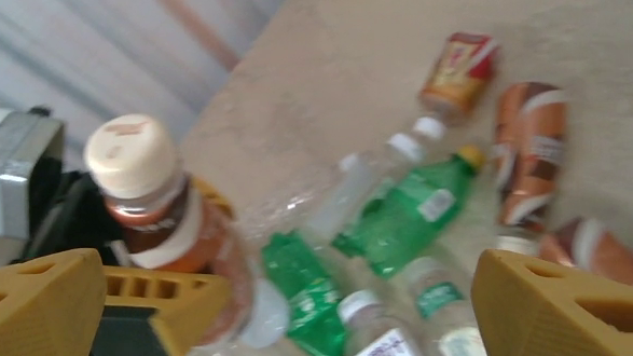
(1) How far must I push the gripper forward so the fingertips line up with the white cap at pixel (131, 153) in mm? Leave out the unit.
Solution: 68
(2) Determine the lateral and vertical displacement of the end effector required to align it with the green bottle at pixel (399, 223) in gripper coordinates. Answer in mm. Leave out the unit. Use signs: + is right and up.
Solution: 104, -198
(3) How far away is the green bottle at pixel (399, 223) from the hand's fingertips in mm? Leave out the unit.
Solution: 331
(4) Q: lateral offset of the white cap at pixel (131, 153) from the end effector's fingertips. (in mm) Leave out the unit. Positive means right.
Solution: -60
